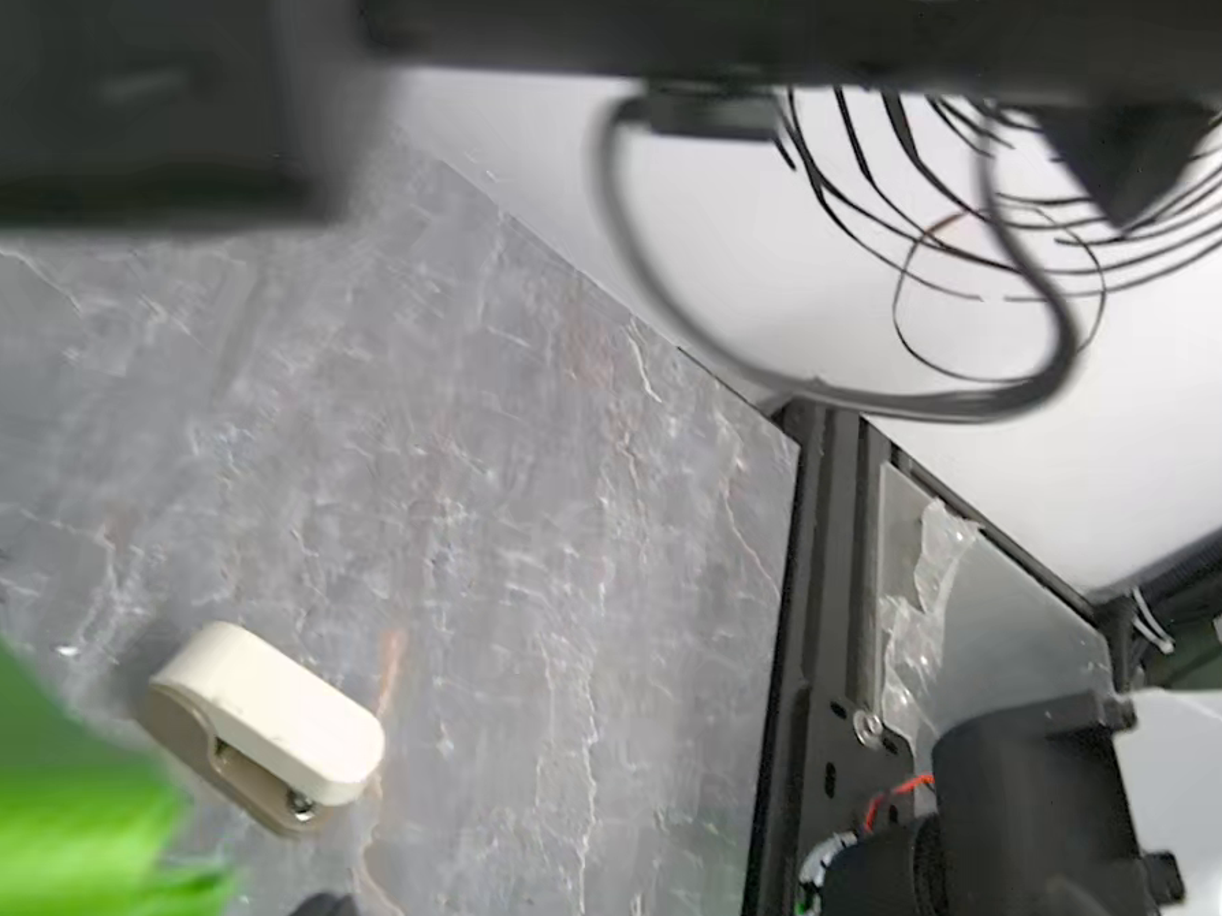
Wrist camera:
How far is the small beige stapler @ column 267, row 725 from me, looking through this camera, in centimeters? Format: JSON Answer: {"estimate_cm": 25.5}
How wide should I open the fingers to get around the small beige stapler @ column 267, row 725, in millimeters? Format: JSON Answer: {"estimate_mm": 43}
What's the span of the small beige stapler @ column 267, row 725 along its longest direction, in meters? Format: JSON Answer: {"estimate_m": 0.064}
